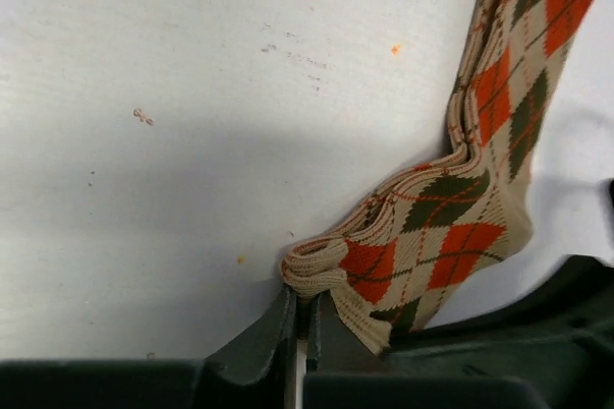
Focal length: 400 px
- With respect to the gripper, is the tan knit argyle sock at column 449, row 218 located on the left or on the right?
(a) right
(b) left
- a
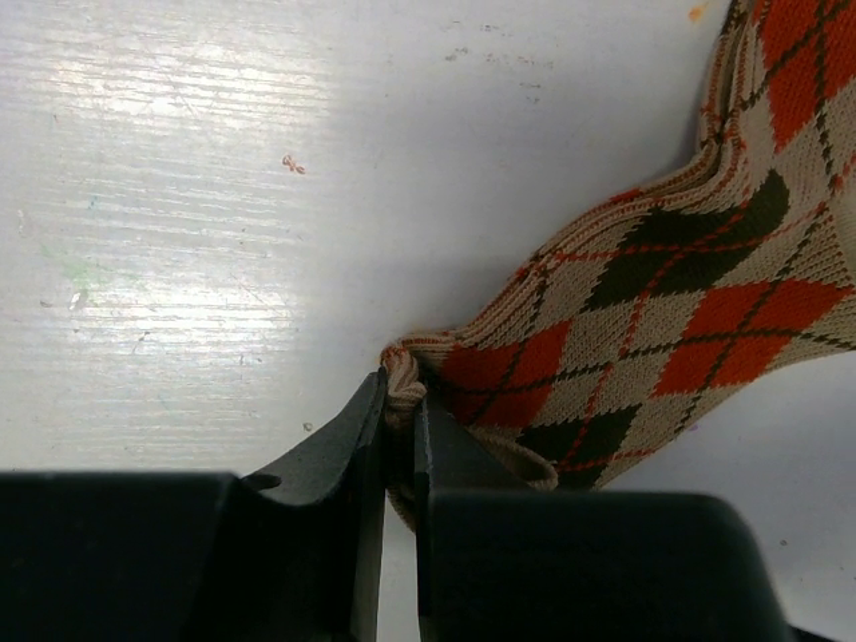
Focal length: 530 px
- With respect to the gripper, is the tan knit argyle sock at column 705, row 280 located on the left or on the right?
(a) right
(b) left
- a
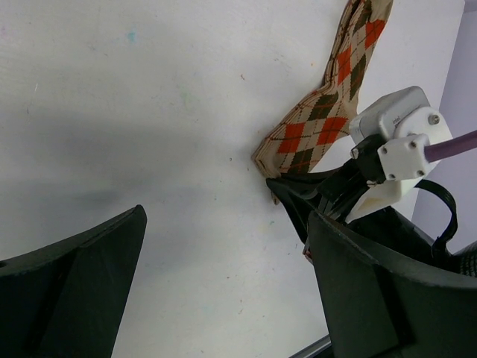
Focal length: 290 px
- With respect to the gripper, is the tan argyle sock at column 295, row 145 located on the left or on the right?
(a) left
(b) right
- b
